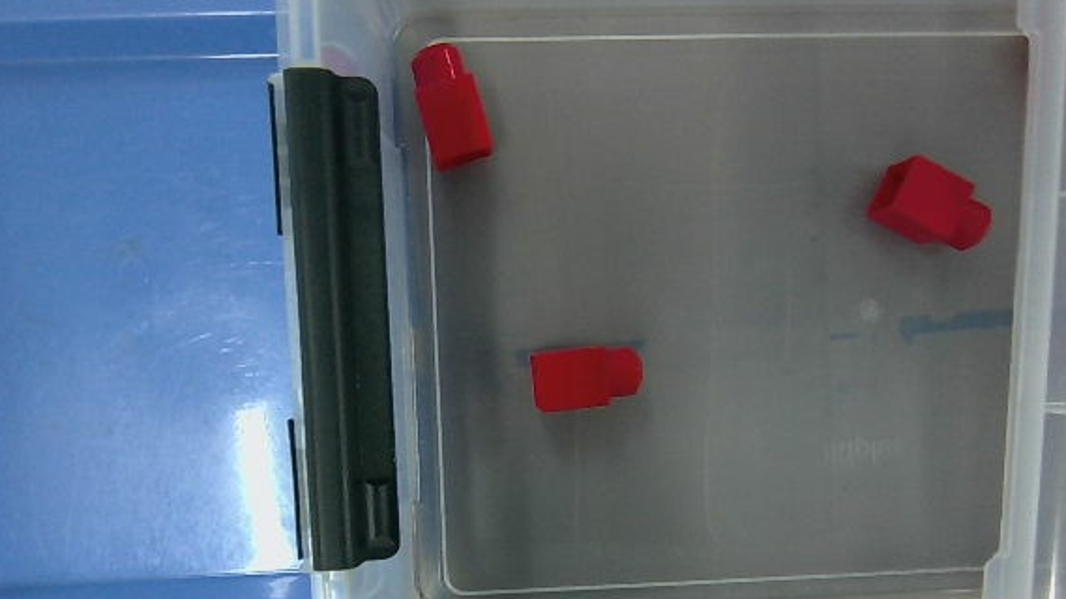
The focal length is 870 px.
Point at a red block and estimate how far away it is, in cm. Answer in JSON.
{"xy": [922, 201], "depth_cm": 46.0}
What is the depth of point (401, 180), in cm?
47.1
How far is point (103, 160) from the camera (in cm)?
46.5
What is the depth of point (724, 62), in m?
0.473
